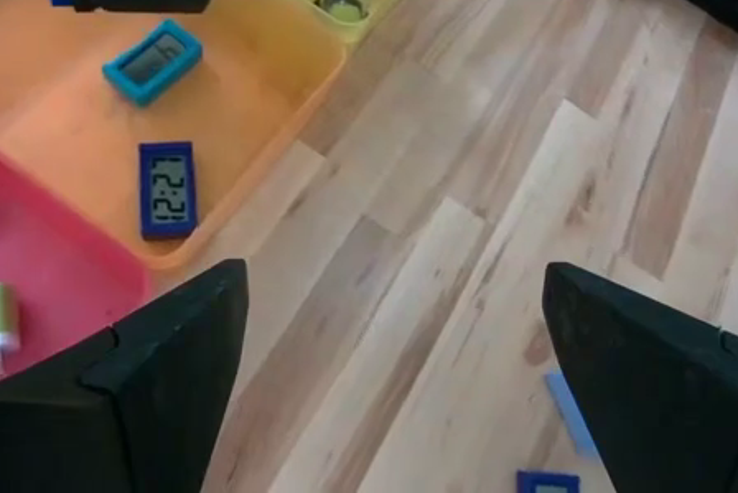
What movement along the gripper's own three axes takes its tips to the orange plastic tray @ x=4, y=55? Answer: left 0.246 meters, up 0.026 meters, forward 0.278 meters
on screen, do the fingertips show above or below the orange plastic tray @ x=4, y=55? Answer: below
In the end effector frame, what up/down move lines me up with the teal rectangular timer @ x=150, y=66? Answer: up 0.017 meters
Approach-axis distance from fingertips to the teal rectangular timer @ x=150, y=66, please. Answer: 0.281 meters
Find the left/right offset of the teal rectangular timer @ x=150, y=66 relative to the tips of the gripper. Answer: left 0.147 meters
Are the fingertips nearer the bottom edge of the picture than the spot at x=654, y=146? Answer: yes
